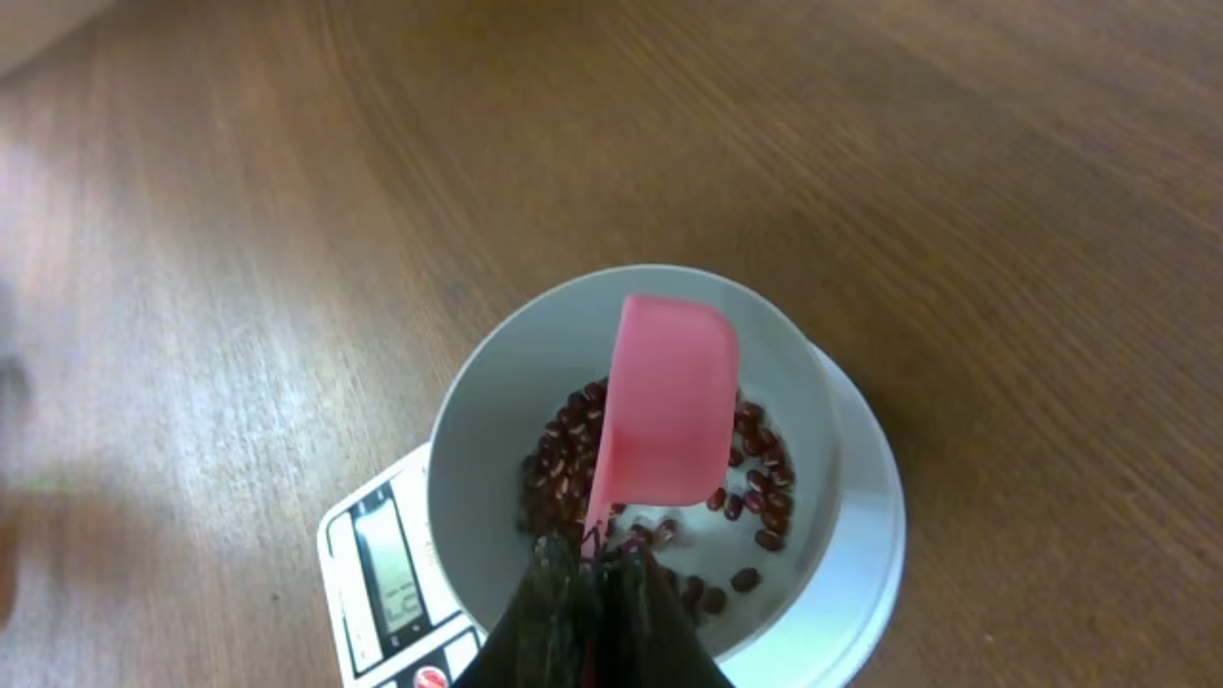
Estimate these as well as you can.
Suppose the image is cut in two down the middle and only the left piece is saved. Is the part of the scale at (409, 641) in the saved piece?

yes

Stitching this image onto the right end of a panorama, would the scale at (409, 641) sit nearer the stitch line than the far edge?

yes

